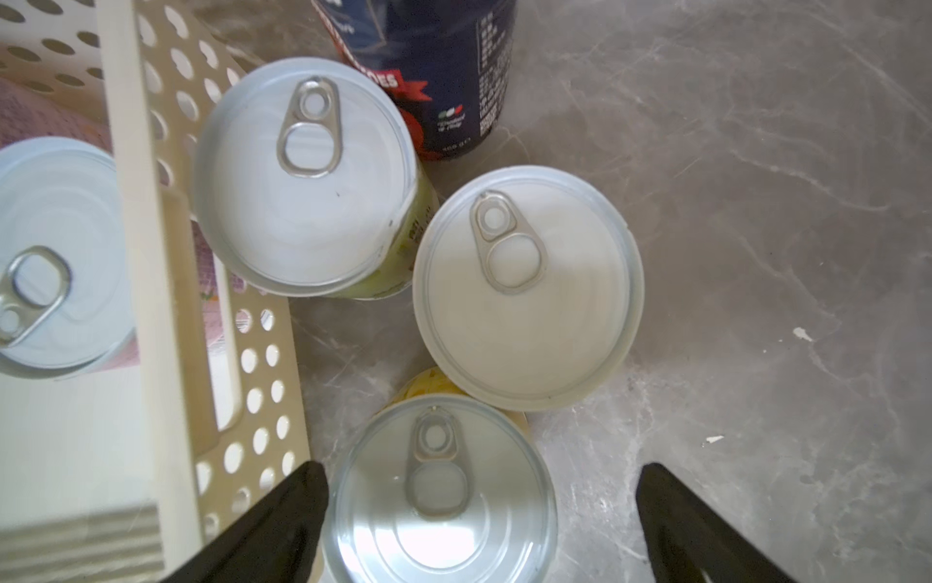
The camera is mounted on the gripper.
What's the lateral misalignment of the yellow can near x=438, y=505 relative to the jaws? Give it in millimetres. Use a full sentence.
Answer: Laterally, the yellow can near x=438, y=505 lies away from the gripper tips by 13 millimetres to the left.
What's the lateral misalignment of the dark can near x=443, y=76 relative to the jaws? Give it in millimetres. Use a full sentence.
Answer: Laterally, the dark can near x=443, y=76 lies away from the gripper tips by 12 millimetres to the left.
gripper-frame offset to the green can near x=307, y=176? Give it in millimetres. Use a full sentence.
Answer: It's 58 millimetres to the left, 72 millimetres up and 52 millimetres forward.
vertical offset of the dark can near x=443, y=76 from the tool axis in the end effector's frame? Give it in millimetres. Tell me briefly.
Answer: Go 100 millimetres up.
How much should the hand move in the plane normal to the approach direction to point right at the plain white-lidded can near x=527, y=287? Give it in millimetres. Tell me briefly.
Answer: You'd move 16 millimetres to the right and 41 millimetres up.
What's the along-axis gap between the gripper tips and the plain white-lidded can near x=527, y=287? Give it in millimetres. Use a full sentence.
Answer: The gripper's remaining advance to be level with the plain white-lidded can near x=527, y=287 is 35 millimetres.
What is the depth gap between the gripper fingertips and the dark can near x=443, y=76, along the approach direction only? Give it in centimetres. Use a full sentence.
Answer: To be level with the dark can near x=443, y=76, the gripper must still advance 6 centimetres.
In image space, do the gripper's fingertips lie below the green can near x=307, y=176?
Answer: Yes.
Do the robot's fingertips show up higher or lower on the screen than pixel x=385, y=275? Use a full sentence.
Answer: In the picture, the robot's fingertips appear lower than pixel x=385, y=275.
